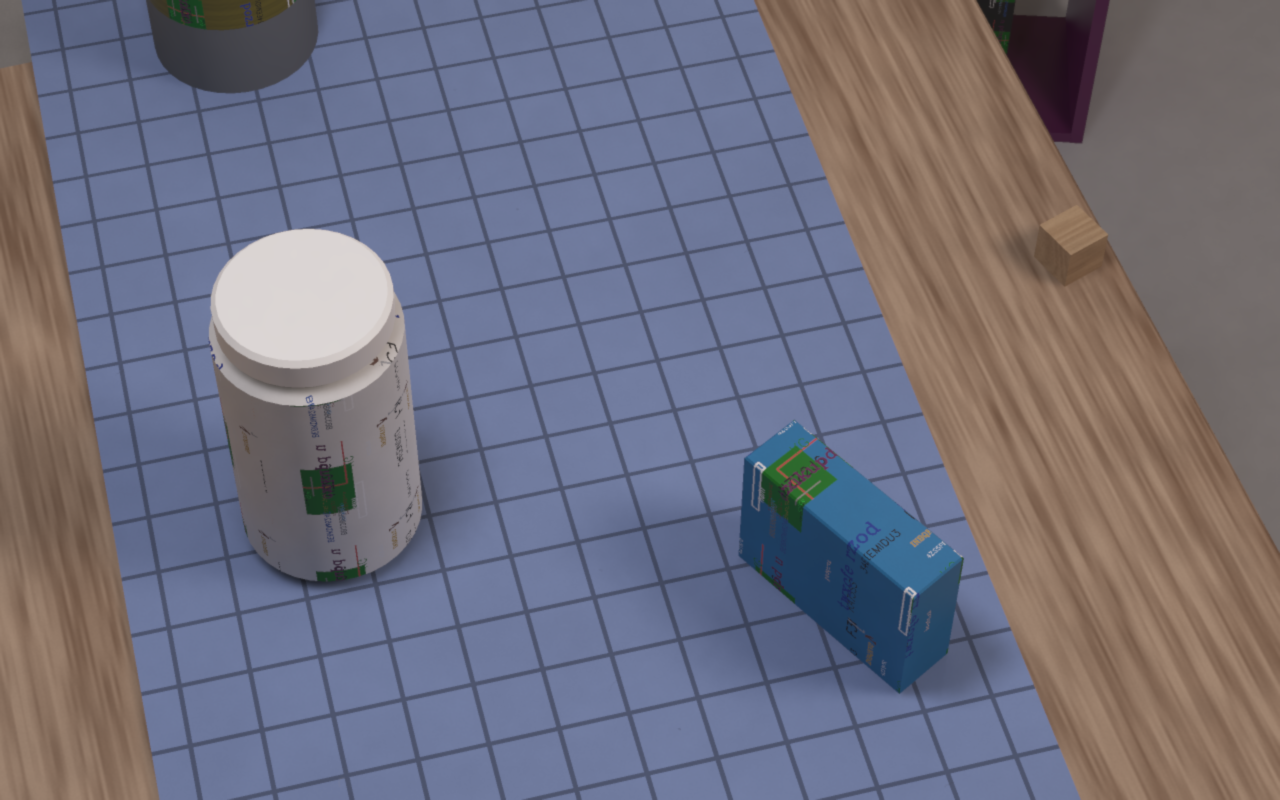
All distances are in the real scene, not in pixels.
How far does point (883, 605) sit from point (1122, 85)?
1619mm

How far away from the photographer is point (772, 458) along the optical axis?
1.033 meters

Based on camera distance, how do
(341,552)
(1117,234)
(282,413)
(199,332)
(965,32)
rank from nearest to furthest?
(282,413) < (341,552) < (199,332) < (965,32) < (1117,234)

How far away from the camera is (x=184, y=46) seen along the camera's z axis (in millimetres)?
1225

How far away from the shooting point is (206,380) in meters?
1.140

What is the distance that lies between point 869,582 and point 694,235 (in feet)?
0.769

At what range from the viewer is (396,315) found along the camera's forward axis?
1005mm

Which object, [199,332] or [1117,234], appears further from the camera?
[1117,234]

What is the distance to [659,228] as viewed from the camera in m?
1.193

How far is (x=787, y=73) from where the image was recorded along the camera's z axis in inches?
49.44

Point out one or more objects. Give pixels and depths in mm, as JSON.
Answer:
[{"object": "cube", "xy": [1070, 245], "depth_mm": 1164}, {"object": "box", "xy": [848, 555], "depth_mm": 1014}]

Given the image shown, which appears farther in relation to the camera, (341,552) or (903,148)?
(903,148)

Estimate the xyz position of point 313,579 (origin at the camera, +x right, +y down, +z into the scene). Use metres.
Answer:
(-0.128, 0.071, 1.070)

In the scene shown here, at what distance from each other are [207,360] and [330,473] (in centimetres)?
15.3

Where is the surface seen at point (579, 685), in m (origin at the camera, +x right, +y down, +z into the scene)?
(-0.023, 0.110, 1.049)

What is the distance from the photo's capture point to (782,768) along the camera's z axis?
1027 mm

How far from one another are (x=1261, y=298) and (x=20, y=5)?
1.270 m

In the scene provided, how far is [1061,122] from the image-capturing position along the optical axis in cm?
250.3
